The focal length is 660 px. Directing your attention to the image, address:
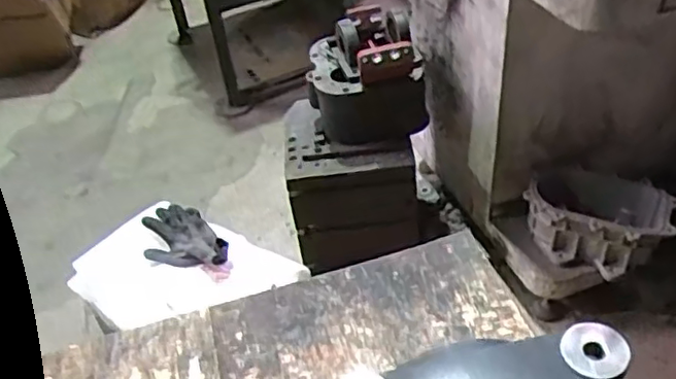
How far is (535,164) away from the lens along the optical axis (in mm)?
1385

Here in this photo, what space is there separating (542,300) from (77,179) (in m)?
1.46

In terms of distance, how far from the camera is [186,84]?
2.48 m

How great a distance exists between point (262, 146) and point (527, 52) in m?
1.23

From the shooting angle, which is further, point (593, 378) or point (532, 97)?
point (532, 97)

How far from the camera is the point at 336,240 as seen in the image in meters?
1.50

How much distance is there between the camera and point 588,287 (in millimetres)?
1371

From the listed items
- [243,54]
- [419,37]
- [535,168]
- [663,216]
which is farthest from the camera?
[243,54]

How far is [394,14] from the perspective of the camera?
56.36 inches

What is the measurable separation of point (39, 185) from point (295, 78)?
3.078ft

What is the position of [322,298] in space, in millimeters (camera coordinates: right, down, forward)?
(-20, 139, 843)

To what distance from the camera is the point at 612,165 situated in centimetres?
143.7

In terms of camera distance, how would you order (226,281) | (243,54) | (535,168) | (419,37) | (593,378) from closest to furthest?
(593,378) → (226,281) → (535,168) → (419,37) → (243,54)

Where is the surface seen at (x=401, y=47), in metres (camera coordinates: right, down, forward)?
(0.125, -0.280, 1.298)

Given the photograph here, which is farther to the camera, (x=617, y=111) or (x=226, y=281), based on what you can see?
(x=617, y=111)

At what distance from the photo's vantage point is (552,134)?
4.398 ft

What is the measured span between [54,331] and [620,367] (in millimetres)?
1467

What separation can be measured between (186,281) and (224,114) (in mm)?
1293

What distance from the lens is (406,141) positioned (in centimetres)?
143.5

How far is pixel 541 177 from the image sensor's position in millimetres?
1394

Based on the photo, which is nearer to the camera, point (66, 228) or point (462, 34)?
point (462, 34)

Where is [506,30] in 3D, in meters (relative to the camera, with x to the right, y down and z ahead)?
(0.298, -0.282, 1.164)

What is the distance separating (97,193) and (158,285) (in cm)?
93.6
